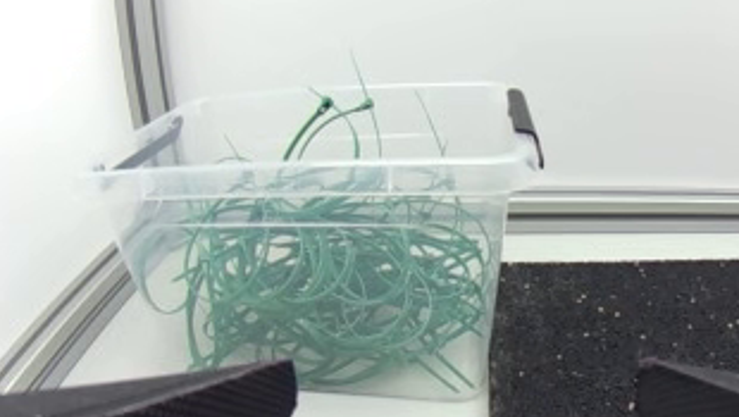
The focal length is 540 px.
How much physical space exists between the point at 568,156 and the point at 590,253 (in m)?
0.12

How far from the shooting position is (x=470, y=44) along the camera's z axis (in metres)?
0.53

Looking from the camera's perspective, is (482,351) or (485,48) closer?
(482,351)

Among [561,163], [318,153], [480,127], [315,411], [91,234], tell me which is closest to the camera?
[315,411]

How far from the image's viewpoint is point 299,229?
11.47 inches

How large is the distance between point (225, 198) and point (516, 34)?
1.190 feet

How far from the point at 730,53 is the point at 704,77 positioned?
0.04 meters

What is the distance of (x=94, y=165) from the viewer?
33.4cm

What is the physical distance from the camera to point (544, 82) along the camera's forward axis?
527 millimetres

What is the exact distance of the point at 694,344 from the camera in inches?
13.20

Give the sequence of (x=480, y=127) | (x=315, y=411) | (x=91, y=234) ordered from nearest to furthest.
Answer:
(x=315, y=411) < (x=480, y=127) < (x=91, y=234)

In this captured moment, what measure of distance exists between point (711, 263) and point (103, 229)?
60.3 centimetres

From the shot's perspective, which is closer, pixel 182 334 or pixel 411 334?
pixel 411 334

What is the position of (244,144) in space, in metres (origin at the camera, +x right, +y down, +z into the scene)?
(-0.109, -0.055, 0.457)

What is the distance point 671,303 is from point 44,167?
1.826 feet

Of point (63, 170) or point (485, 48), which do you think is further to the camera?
point (485, 48)

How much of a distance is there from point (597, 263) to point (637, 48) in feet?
0.76

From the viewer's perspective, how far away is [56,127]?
0.44 m

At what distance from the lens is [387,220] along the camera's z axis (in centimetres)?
27.7

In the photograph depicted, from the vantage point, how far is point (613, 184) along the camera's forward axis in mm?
549

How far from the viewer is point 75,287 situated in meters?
0.46

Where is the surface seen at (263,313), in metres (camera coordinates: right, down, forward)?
(-0.068, 0.065, 0.332)

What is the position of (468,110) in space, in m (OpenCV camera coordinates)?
(0.076, -0.077, 0.414)
